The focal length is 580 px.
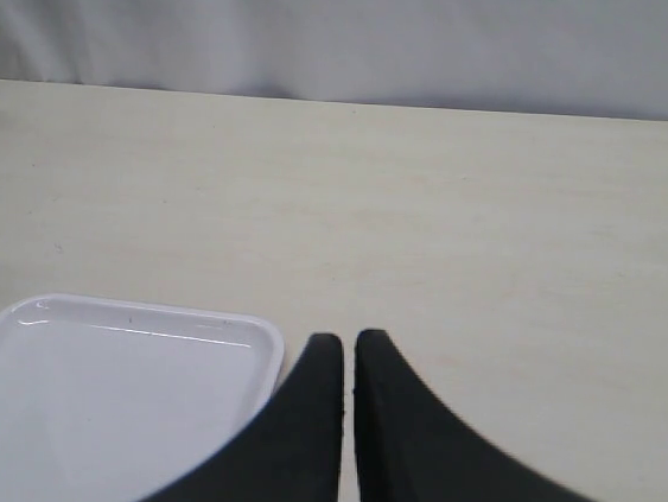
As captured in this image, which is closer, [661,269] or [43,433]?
[43,433]

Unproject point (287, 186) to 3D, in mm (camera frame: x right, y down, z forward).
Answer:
(-44, -61, 558)

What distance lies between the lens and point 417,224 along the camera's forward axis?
0.503 metres

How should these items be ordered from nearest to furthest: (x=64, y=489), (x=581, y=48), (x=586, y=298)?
(x=64, y=489) → (x=586, y=298) → (x=581, y=48)

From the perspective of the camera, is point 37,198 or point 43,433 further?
point 37,198

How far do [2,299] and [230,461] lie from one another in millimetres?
427

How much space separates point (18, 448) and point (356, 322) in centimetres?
21.5

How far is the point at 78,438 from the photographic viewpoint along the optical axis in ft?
1.098

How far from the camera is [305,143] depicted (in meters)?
0.636

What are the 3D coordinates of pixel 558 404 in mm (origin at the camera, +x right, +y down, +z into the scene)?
(132, 90, 350)

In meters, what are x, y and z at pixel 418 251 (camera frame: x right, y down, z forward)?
(0.068, 0.000, 0.473)

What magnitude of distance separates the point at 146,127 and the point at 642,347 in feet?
1.785

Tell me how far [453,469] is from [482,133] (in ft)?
2.036

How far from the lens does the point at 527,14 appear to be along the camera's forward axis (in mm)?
634

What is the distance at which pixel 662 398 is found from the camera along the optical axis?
0.354 metres

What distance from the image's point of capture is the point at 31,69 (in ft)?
2.609

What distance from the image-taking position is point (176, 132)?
662mm

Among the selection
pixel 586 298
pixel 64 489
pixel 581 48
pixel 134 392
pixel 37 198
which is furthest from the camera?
pixel 581 48

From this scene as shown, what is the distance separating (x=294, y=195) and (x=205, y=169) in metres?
0.108

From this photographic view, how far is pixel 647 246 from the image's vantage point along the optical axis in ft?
1.555

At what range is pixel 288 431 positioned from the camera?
78mm

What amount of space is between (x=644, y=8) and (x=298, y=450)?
0.683m

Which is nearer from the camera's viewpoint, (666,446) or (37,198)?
(666,446)
